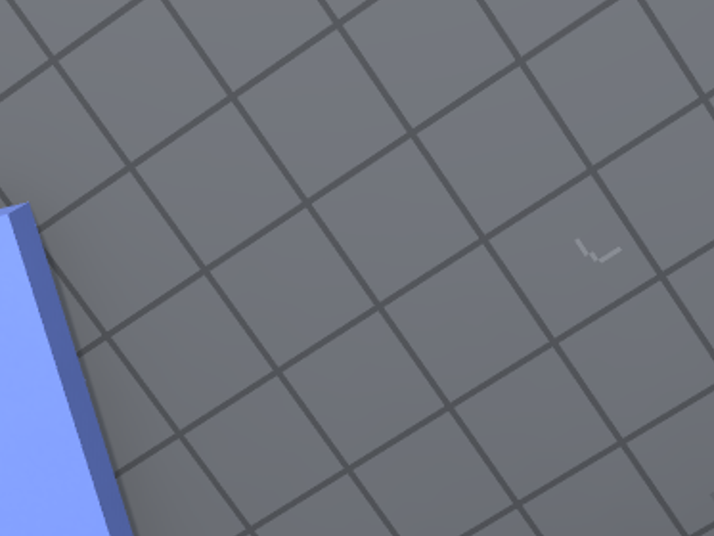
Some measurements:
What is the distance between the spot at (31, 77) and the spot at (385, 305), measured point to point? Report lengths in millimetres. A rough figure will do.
41 mm.
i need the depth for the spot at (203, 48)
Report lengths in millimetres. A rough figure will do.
142 mm.
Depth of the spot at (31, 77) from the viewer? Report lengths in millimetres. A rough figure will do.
145 mm.
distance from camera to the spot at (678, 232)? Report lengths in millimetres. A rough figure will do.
140 mm.
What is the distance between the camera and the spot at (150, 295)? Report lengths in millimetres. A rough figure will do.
149 mm.
